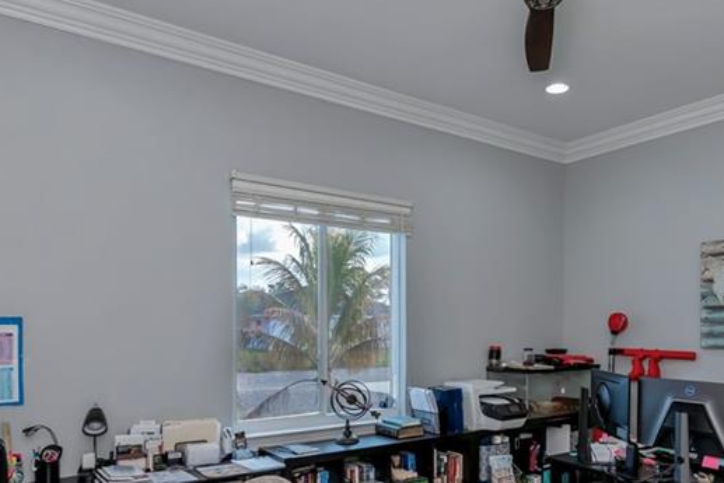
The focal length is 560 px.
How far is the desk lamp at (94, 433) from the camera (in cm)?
284.1
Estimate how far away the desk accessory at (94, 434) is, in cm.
284.1
